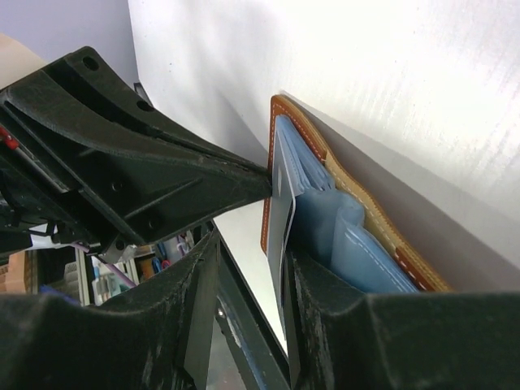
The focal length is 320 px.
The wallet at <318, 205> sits 48 millimeters from the gripper's fingertips.
